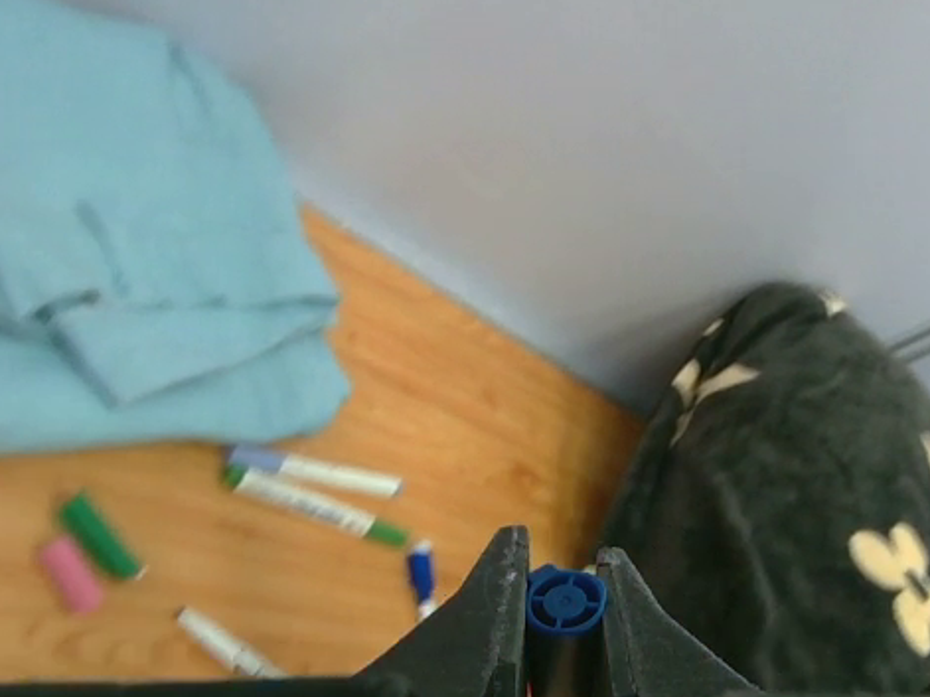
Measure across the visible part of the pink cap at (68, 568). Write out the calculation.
Physical size ≈ 3.2 cm
Edge pixels: (52, 541), (93, 609)
Apparent size = √((93 - 52)² + (609 - 541)²) = 79 px
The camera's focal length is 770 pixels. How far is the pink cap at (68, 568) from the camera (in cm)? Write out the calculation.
Depth = focal length · physical size / apparent size = 770 · 3.2 / 79 = 31.2 cm
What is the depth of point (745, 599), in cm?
54.5
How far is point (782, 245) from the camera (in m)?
0.728
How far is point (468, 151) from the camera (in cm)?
56.1
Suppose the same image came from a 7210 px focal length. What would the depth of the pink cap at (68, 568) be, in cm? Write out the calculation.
Depth = focal length · physical size / apparent size = 7210 · 3.2 / 79 = 292.1 cm
